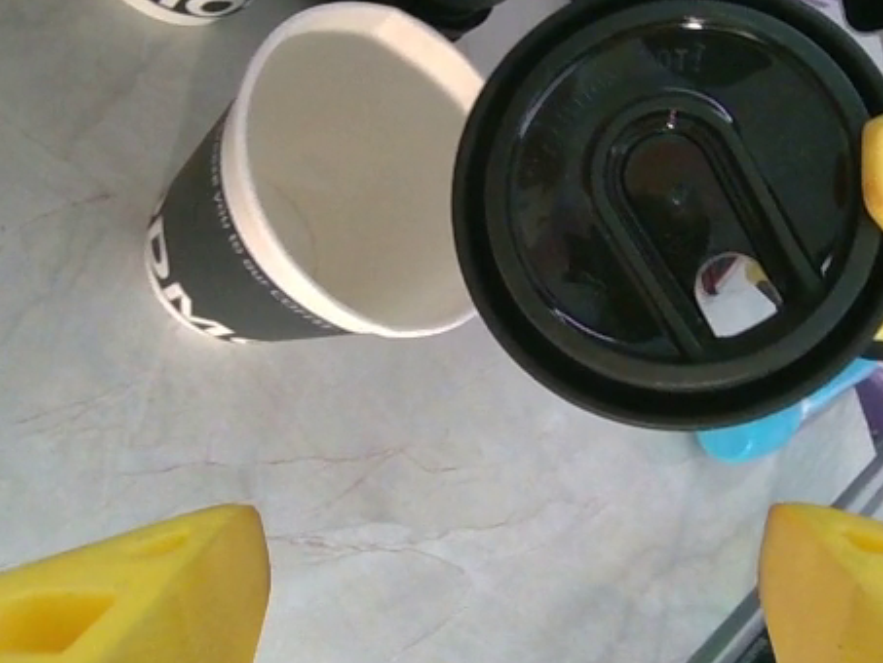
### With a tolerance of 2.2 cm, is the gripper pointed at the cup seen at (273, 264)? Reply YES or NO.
NO

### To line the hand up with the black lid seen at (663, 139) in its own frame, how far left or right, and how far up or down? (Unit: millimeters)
Right by 28 mm / up by 31 mm

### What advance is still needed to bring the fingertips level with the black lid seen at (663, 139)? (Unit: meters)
~0.066 m

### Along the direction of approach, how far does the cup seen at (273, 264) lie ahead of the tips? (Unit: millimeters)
~90 mm

